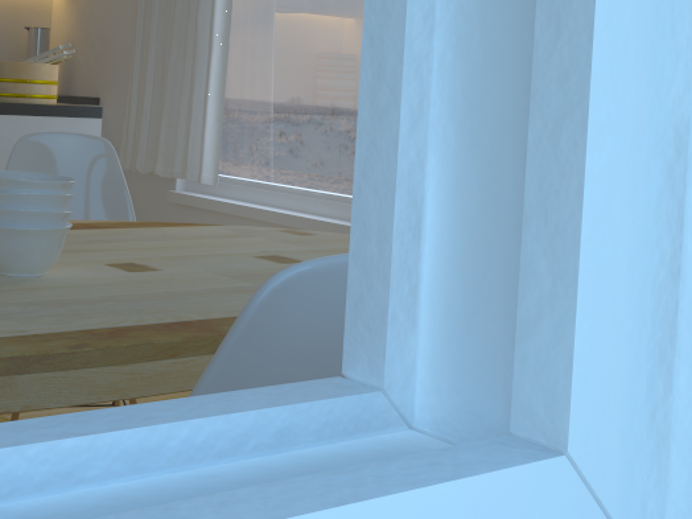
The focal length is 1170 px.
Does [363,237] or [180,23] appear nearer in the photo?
[363,237]

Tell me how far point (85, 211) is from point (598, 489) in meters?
2.94

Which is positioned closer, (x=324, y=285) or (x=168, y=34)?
(x=324, y=285)

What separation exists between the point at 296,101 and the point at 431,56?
4755 millimetres

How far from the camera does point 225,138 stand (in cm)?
531

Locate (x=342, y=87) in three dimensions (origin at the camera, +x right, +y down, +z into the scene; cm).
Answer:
(-1, -69, 470)

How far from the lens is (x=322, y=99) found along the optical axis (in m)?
4.79

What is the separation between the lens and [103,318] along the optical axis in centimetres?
157

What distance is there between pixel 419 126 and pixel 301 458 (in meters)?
0.06

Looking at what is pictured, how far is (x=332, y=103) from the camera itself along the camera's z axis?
15.6 ft

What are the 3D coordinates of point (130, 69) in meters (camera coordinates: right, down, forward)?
(-1.08, -0.94, 5.73)

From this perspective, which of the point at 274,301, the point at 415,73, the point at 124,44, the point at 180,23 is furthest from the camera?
the point at 124,44

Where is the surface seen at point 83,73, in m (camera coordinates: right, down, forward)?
(-1.39, -0.98, 6.07)

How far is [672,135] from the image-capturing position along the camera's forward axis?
0.20 meters

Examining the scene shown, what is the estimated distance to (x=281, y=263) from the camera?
218 cm

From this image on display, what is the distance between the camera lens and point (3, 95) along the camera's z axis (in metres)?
3.81

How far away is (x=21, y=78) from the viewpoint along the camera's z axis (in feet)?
12.6

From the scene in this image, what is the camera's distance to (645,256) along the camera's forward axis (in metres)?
0.20

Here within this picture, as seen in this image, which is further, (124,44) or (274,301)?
(124,44)

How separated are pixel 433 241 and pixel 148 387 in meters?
1.27

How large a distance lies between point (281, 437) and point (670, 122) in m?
0.08

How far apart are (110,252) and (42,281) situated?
13.9 inches

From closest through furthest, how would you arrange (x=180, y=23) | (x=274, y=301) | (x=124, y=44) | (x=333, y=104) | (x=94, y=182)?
1. (x=274, y=301)
2. (x=94, y=182)
3. (x=333, y=104)
4. (x=180, y=23)
5. (x=124, y=44)
